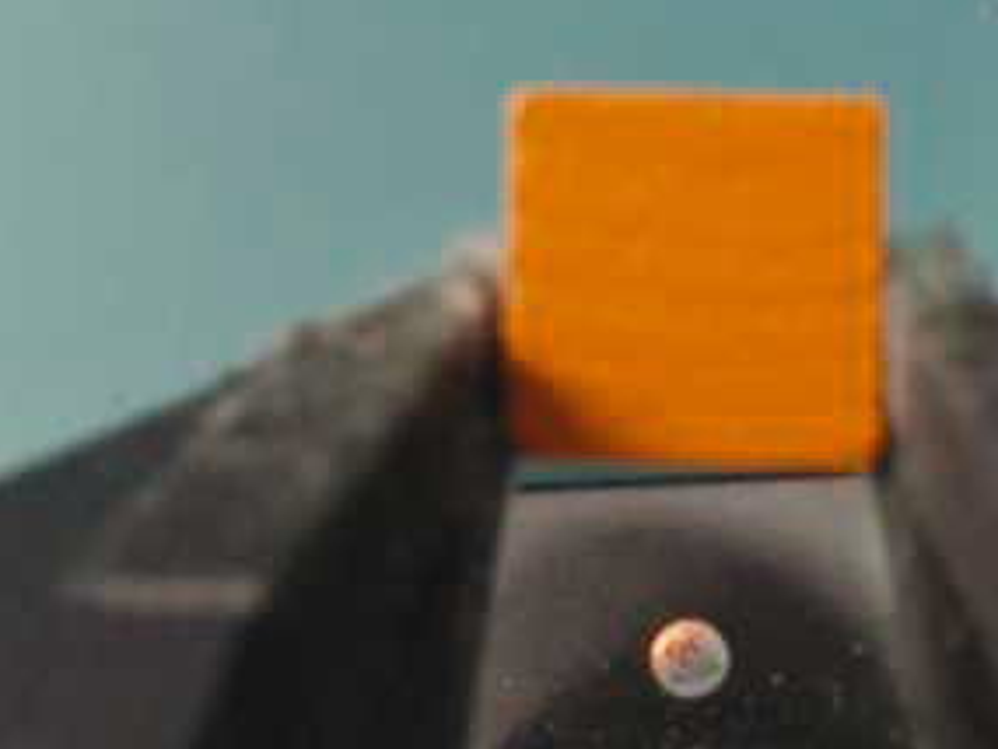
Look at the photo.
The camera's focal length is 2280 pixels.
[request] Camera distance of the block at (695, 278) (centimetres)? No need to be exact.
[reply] around 15 cm
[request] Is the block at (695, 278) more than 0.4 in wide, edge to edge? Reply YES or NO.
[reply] YES
